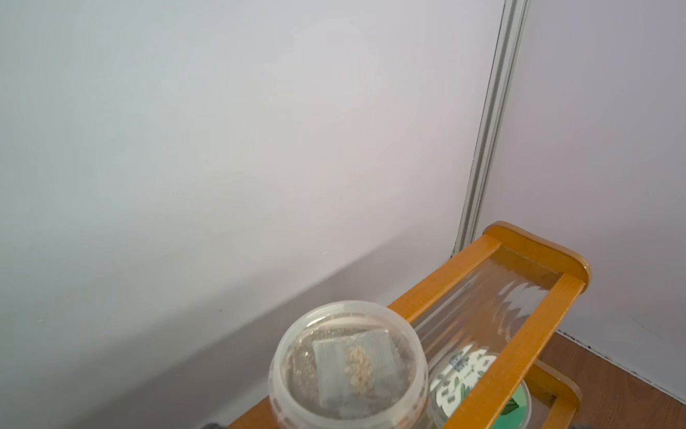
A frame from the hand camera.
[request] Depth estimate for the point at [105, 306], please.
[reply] Around 31.7 centimeters.
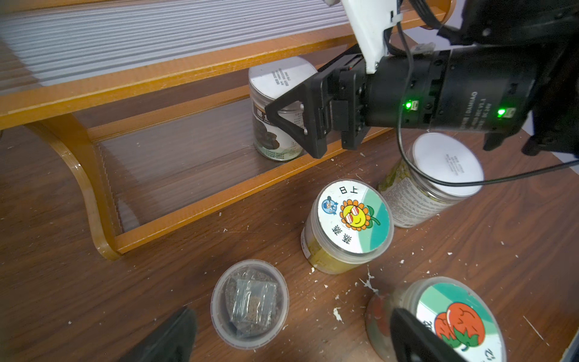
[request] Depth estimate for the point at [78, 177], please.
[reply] Around 22.4 centimeters.
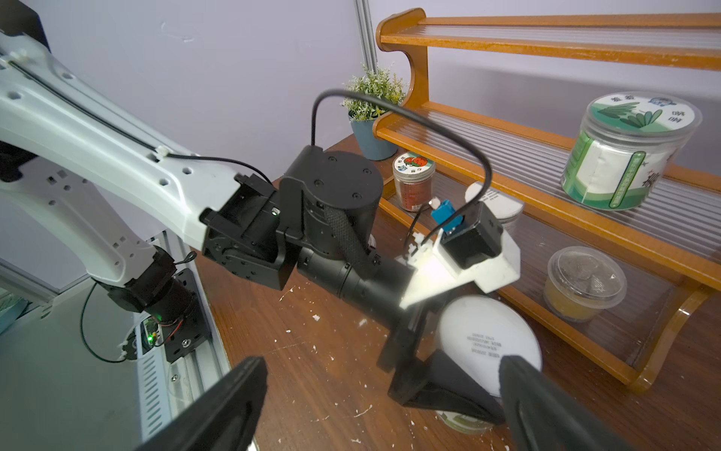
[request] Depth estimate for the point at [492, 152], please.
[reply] Around 38.1 centimeters.
